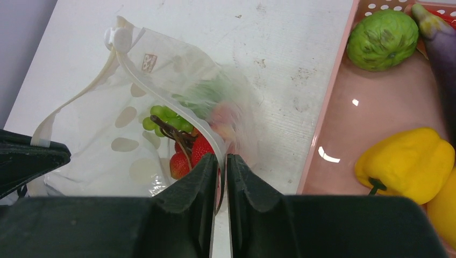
If the yellow pepper at <403, 167> must end up exactly halfway across the photo, which way does it travel, left or right? Answer in JSON. Answer: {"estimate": "left"}
With pixel columns counted from the left edge, is the centre column minus the yellow pepper at <403, 167>'s column positive or negative? Answer in JSON. Answer: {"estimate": "negative"}
Scanning the photo bottom row first and moving up, which gets encountered earlier, the purple eggplant or the yellow pepper at <403, 167>? Answer in JSON. Answer: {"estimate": "the yellow pepper"}
